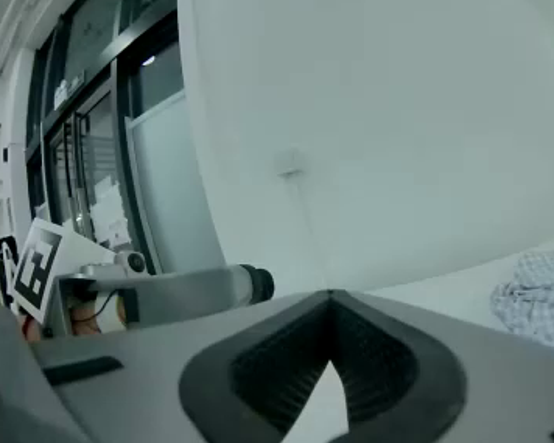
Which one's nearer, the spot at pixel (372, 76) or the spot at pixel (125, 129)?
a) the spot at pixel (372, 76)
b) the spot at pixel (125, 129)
a
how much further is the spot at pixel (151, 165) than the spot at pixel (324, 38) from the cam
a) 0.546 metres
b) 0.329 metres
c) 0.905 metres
c
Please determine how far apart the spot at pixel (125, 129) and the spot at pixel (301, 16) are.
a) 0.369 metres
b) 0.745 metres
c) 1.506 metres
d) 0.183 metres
c
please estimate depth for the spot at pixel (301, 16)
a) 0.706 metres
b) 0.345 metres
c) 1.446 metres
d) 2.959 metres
a
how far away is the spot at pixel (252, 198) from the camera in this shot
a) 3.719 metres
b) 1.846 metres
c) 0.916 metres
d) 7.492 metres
c
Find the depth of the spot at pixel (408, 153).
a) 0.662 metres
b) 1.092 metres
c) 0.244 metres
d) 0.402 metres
a
